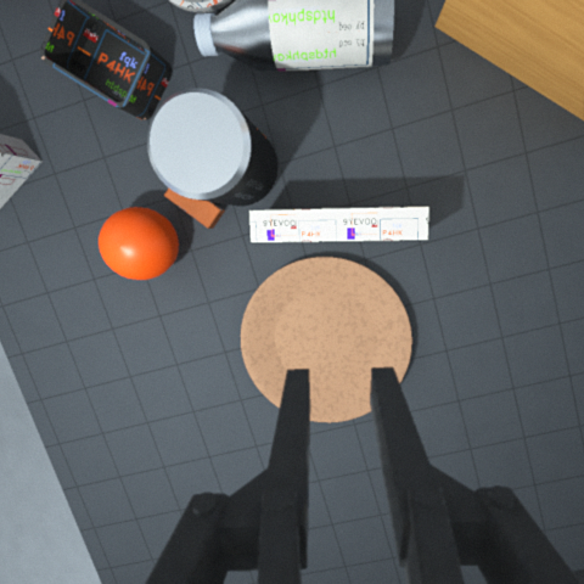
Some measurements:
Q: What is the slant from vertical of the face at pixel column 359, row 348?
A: 90°
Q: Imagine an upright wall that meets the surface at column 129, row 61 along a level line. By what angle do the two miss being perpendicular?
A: 0°
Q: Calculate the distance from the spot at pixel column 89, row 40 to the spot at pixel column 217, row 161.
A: 22.4 cm
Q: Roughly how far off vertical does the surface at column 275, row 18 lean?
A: 81°
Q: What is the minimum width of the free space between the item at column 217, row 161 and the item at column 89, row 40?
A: 6.0 cm
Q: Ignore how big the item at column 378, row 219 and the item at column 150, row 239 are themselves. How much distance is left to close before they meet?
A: 8.0 cm
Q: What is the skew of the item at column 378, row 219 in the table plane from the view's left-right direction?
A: 2°
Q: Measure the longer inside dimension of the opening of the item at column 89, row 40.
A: 7.8 cm
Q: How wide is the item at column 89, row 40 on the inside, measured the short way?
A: 5.1 cm
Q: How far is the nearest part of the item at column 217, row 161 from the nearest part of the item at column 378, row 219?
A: 1.3 cm
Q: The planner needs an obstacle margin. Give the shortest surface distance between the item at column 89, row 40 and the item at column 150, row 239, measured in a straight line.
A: 8.3 cm
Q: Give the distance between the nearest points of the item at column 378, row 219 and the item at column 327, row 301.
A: 1.7 cm
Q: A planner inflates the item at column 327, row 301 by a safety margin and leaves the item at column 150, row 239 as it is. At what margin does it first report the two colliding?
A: 8.0 cm
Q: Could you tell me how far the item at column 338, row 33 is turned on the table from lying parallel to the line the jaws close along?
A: 0°
